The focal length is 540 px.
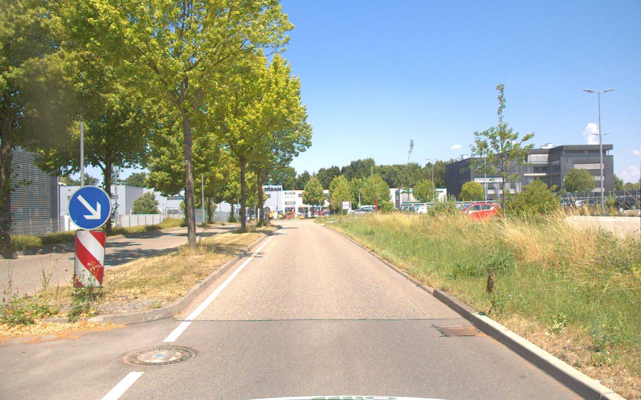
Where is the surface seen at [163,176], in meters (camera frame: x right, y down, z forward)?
(-12.48, -1.49, 41.36)

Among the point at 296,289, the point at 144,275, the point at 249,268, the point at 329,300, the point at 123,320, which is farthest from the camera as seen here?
the point at 249,268

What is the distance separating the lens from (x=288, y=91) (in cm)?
2598

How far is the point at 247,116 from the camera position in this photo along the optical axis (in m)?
24.8

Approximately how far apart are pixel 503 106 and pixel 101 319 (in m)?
13.5

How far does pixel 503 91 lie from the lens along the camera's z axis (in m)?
16.6

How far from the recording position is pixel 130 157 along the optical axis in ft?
94.6

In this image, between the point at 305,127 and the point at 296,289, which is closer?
the point at 296,289

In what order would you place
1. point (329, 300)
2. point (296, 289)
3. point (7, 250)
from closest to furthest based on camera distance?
1. point (329, 300)
2. point (296, 289)
3. point (7, 250)

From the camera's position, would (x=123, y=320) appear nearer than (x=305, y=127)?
Yes

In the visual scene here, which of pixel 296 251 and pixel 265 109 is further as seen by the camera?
pixel 265 109

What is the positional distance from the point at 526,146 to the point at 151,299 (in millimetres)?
12707

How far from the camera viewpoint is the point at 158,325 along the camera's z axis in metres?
6.93

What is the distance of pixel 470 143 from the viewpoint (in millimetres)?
16935

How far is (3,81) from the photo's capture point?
13383 mm

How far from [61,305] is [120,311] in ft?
2.58

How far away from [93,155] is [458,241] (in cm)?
1876

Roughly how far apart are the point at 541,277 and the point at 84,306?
22.8ft

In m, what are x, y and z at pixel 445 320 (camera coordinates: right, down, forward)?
(1.54, 1.52, 6.94)

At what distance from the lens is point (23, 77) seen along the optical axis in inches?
568

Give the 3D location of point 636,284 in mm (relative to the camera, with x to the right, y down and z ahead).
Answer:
(4078, 1100, 7073)

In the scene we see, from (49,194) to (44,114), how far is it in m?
30.1

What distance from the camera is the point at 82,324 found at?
22.3ft
